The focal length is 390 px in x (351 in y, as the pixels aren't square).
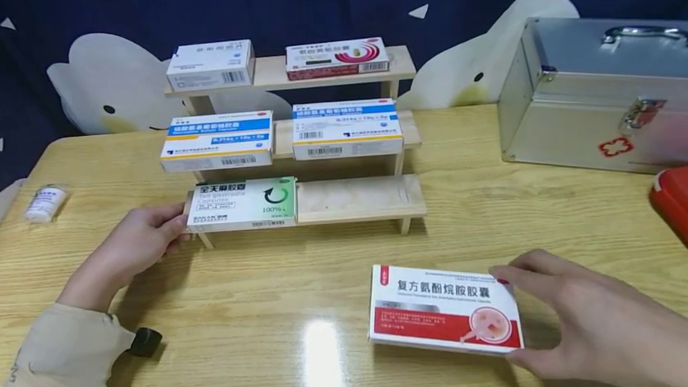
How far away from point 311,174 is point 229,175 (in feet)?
0.417

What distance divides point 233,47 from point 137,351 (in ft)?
1.275

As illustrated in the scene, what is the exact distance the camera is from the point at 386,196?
481 millimetres

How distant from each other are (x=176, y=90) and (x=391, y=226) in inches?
12.65

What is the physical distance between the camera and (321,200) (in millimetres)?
480

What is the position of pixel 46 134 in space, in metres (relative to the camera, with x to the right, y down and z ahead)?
(-0.503, -0.111, 0.634)

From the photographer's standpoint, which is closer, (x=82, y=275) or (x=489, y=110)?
(x=82, y=275)

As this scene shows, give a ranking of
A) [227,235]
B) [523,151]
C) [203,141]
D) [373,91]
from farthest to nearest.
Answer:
1. [373,91]
2. [523,151]
3. [227,235]
4. [203,141]

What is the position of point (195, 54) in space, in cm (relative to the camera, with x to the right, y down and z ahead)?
(-17.5, -18.2, 45.1)

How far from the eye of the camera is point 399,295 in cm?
36.9

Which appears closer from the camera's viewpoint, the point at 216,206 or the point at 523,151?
the point at 216,206

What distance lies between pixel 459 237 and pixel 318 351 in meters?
0.229

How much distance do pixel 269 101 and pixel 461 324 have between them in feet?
1.550

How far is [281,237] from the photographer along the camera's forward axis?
1.666 feet

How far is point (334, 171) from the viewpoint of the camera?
0.584 metres

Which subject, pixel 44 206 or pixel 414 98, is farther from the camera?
pixel 414 98

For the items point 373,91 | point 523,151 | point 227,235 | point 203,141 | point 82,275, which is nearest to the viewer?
point 82,275

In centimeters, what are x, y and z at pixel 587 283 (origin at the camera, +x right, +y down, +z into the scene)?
(17.8, 7.3, 30.3)

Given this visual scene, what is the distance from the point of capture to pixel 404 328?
0.353 m

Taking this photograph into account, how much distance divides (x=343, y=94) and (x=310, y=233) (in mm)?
269

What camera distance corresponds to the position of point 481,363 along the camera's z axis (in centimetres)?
40.3

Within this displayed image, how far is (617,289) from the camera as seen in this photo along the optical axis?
0.298 m

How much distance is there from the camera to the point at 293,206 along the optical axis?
0.452 meters
